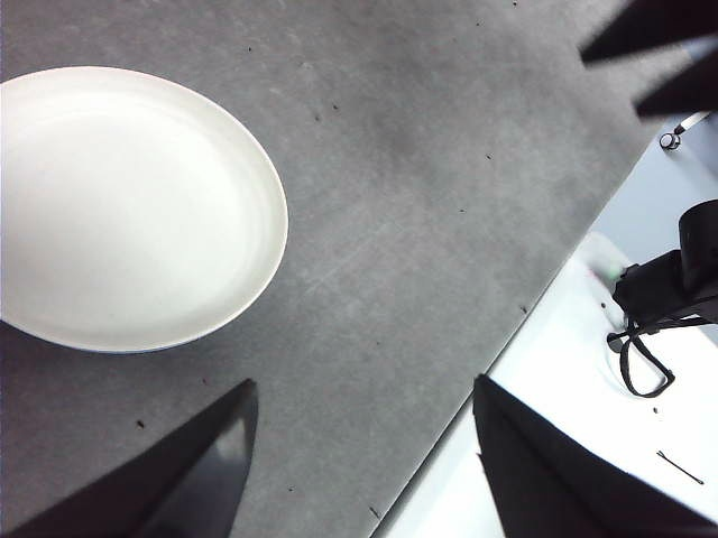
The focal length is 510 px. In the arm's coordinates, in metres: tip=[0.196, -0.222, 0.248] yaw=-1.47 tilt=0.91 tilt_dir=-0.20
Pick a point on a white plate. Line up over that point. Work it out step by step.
White plate: pixel (143, 230)
Where the gripper would land: (237, 485)
Gap right in the picture ≈ -0.078 m
Gap up in the picture ≈ 0.134 m
Picture right, in the arm's axes = (cos(yaw), sin(yaw)) = (cos(-1.47), sin(-1.47)) = (0.101, -0.995)
Picture up, in the arm's axes = (-sin(yaw), cos(yaw)) = (0.995, 0.101)
Move = gap right × picture right + gap up × picture up = -0.078 × (0.101, -0.995) + 0.134 × (0.995, 0.101) = (0.125, 0.091) m
Goal = tip + move = (0.196, -0.222) + (0.125, 0.091) = (0.321, -0.131) m
Distance to move = √(0.125² + 0.091²) = 0.155 m
Lined up already (within 0.02 m)? 0.155 ≥ 0.02, so no
